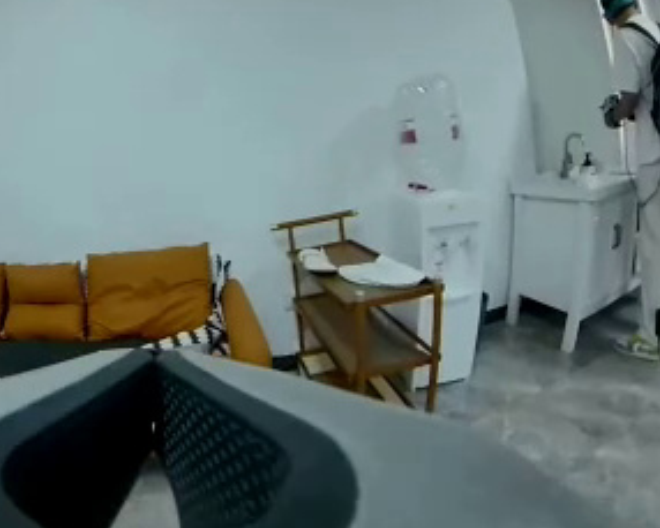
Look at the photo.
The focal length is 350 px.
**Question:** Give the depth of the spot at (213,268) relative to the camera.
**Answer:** 1.47 metres.

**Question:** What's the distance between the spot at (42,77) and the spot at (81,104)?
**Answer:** 0.24 metres.

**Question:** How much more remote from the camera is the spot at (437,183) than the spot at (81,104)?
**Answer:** 0.43 metres.

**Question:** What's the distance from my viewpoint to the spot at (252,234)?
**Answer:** 1.55 metres.

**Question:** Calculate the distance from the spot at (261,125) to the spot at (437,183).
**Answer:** 0.77 metres.

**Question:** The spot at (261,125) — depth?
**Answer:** 1.43 metres.

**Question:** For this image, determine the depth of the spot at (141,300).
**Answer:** 1.25 metres.

